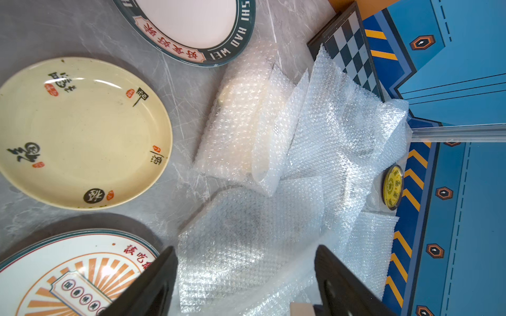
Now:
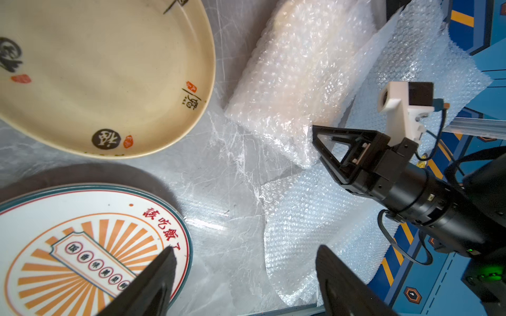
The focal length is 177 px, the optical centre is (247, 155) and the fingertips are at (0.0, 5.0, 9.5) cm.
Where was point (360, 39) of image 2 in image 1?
[285, 93]
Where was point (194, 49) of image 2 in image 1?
[154, 124]
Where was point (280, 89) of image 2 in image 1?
[232, 143]
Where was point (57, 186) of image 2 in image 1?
[57, 235]
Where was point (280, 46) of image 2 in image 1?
[225, 114]
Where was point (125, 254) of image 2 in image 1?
[110, 288]
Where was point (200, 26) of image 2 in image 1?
[158, 109]
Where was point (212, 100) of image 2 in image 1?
[175, 154]
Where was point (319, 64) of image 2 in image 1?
[263, 115]
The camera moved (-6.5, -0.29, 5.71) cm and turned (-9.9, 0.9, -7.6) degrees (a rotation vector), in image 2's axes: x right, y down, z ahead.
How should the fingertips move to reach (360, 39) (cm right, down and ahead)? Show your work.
Match in image 1: (285, 93)
Lens distortion: small
Without the rotation = (285, 93) rotated by (9.9, -0.9, 7.6) degrees = (296, 63)
Disparity in x = 296 − 360 = -64 px
Pixels from centre = 296 − 247 = 49 px
Depth = (focal length × move right − pixels from centre × move ahead) ÷ disparity = (177 × (-6.5) − 49 × 5.71) ÷ (-64) = (-1150.5 − 279.79) ÷ (-64) = -1430.29 ÷ (-64) = 22.3 cm
Right of the camera ≈ 14.3 cm
Down from the camera ≈ -13.7 cm
From the fingertips = (right, down, depth) − fingertips = (14.3, -13.7, 22.3) − (0.0, 5.0, 9.5) = (14.3, -18.7, 12.8) cm
Would the fingertips close on that exact spot? no
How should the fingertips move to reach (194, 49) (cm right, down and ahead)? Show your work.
Match in image 1: (154, 124)
Lens distortion: small
Without the rotation = (154, 124) rotated by (9.9, -0.9, 7.6) degrees = (153, 78)
Disparity in x = 153 − 194 = -41 px
Pixels from centre = 153 − 247 = -94 px
Depth = (focal length × move right − pixels from centre × move ahead) ÷ disparity = (177 × (-6.5) − (-94) × 5.71) ÷ (-41) = (-1150.5 − (-536.74)) ÷ (-41) = -613.76 ÷ (-41) = 15.0 cm
Right of the camera ≈ -4.5 cm
Down from the camera ≈ -8.4 cm
From the fingertips = (right, down, depth) − fingertips = (-4.5, -8.4, 15.0) − (0.0, 5.0, 9.5) = (-4.5, -13.4, 5.5) cm
Would the fingertips close on that exact spot? no
